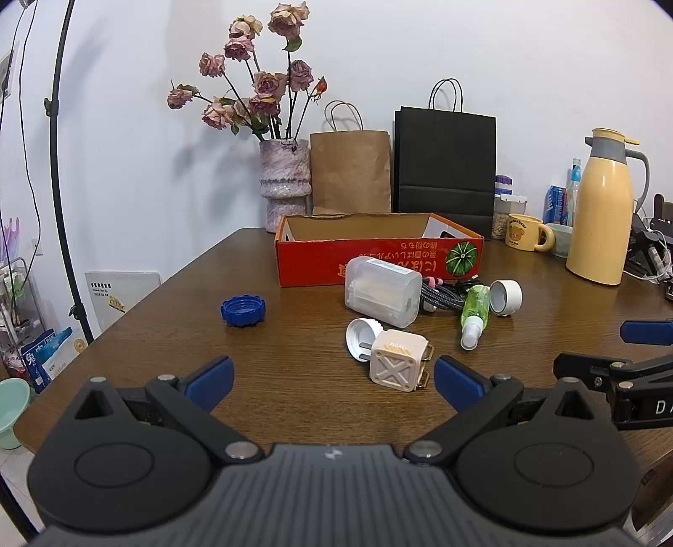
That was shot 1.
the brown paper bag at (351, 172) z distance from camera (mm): 785
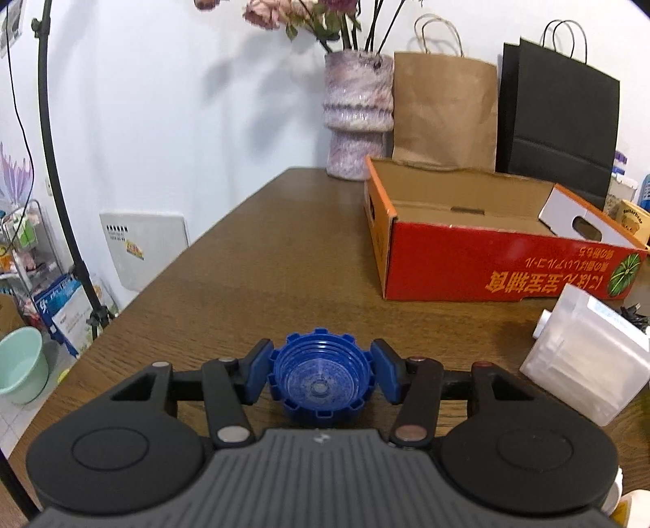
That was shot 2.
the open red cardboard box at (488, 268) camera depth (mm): 219
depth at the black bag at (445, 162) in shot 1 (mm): 712
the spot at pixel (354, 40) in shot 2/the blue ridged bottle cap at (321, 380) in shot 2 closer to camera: blue ridged bottle cap at (321, 380) in shot 2
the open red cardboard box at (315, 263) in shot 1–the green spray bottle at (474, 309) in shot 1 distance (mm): 233
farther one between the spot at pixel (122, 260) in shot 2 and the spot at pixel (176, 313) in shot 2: spot at pixel (122, 260) in shot 2
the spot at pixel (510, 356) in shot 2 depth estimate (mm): 187
